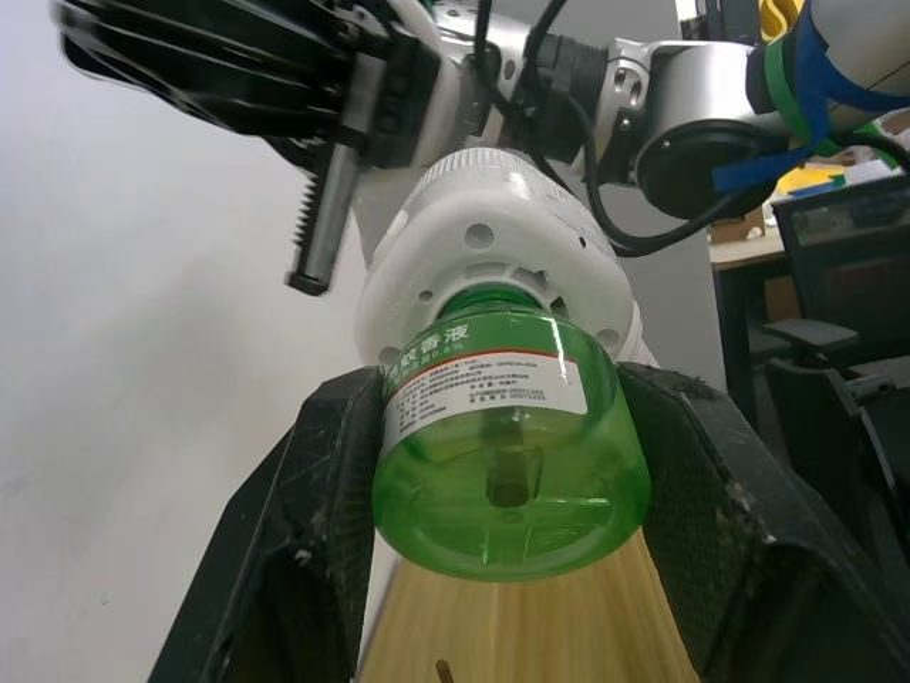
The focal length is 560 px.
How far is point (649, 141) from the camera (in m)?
0.246
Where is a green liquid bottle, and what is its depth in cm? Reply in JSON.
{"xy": [514, 470], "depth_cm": 7.4}
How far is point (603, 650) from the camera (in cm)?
38.9
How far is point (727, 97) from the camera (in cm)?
23.0
